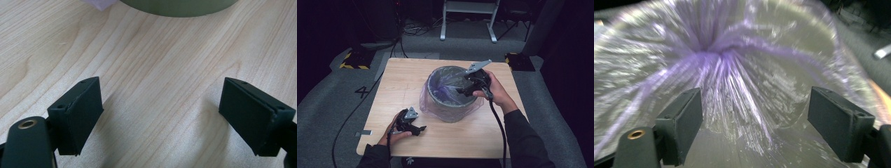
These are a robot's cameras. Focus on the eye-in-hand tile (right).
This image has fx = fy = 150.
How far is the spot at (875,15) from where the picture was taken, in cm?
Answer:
139 cm
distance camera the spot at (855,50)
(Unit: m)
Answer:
1.35 m
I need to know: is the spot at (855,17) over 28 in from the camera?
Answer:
yes
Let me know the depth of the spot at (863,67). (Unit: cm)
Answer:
126 cm
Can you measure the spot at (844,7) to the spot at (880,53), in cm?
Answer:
64 cm
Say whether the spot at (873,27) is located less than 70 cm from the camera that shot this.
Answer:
no
